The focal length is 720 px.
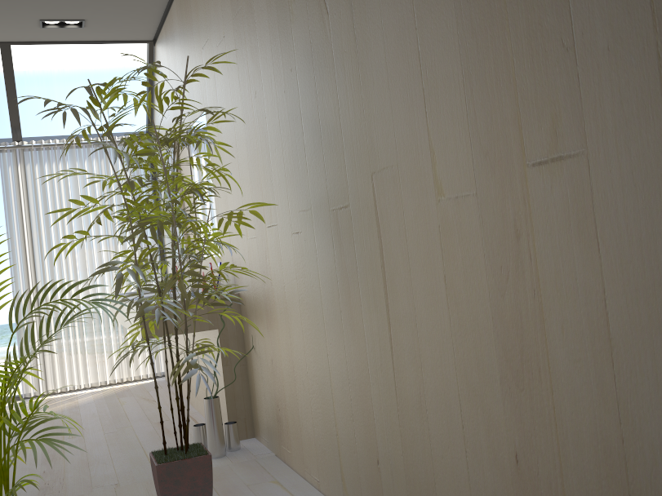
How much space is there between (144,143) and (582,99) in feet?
4.94

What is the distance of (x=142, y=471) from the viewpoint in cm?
345

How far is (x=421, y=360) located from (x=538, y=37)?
36.7 inches

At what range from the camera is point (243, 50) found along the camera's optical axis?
130 inches

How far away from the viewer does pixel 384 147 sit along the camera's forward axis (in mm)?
2051

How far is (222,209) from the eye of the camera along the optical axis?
13.2ft

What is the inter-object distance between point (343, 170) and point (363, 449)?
36.6 inches

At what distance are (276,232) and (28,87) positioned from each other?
14.3m

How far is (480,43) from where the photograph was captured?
1.56 m

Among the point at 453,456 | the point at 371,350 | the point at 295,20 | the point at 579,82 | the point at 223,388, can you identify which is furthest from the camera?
the point at 223,388

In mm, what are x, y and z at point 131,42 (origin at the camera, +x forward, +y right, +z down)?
(5602, -1571, -1620)

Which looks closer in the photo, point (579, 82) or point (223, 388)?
point (579, 82)

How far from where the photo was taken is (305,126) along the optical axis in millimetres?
2633

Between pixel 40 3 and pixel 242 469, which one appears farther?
pixel 40 3

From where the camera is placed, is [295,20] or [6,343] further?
[6,343]

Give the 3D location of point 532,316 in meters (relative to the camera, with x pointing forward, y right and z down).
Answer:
(1.50, 0.41, 0.14)

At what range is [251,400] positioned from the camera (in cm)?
384

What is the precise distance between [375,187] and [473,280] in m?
0.54

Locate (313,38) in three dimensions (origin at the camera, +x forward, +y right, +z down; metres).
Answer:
(2.47, -0.06, -0.72)

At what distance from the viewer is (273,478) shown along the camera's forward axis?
314 cm

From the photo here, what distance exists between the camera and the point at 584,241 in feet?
4.37

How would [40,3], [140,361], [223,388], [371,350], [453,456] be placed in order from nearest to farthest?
[453,456] < [371,350] < [223,388] < [40,3] < [140,361]

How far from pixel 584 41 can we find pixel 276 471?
2482 mm
